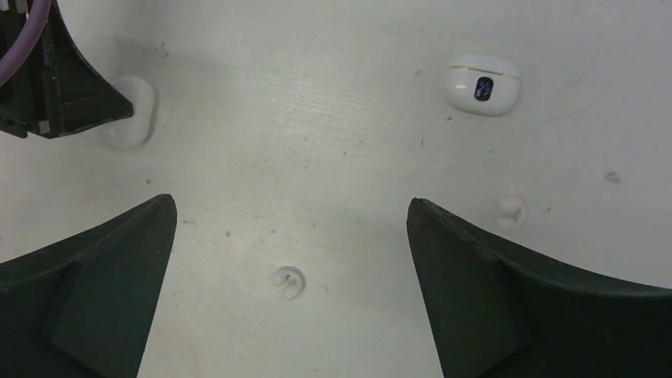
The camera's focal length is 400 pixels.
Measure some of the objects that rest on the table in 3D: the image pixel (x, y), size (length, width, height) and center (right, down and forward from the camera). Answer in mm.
- white oval object: [485, 85], [53, 44, 22], [116, -82, 325] mm

